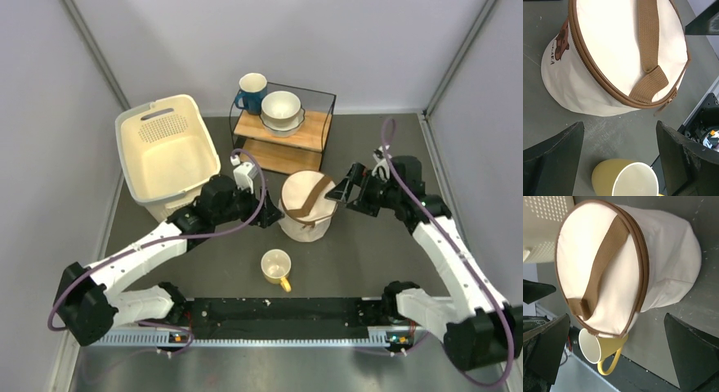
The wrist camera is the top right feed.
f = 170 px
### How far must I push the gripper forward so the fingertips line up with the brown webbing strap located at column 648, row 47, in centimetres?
Approx. 9.4 cm

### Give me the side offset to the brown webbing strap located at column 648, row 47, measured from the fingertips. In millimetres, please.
Right: 33 mm

